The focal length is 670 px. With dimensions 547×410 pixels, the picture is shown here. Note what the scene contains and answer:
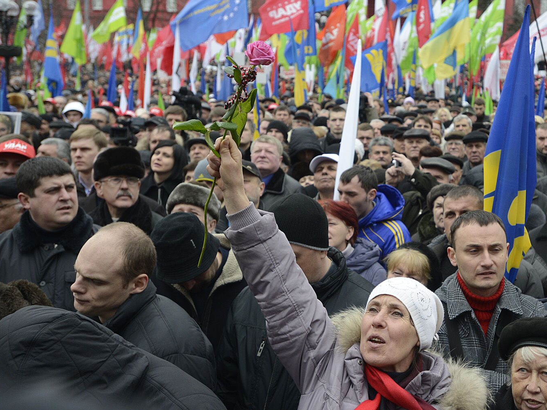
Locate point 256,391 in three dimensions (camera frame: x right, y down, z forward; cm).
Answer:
(-7, 76, 273)

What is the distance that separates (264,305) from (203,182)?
2.99 m

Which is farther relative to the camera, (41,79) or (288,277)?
(41,79)

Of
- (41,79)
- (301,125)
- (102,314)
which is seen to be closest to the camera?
(102,314)

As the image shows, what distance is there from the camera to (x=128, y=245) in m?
2.75

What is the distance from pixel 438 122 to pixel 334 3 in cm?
392

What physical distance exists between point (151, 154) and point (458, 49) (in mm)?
7539

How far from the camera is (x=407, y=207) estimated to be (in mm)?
5808

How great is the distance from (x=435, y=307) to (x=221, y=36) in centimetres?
1492

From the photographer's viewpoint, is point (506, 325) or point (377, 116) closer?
point (506, 325)

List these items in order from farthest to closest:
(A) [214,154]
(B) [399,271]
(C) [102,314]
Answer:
1. (B) [399,271]
2. (C) [102,314]
3. (A) [214,154]

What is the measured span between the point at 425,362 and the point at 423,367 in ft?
0.07

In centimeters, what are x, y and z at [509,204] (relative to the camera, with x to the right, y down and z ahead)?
(145, 0, 409)

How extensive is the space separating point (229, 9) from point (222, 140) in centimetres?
1095

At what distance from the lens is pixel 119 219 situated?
4.68 metres

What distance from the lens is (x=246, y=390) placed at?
109 inches

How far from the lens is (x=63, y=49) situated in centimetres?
1737

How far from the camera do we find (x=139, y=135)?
9826 mm

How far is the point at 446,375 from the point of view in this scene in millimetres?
2199

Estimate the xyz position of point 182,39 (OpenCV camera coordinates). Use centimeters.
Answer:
(-178, -323, 1304)

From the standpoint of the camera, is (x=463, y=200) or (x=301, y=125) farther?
(x=301, y=125)

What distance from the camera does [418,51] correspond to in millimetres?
14381

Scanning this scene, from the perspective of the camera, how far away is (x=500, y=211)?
4079 millimetres
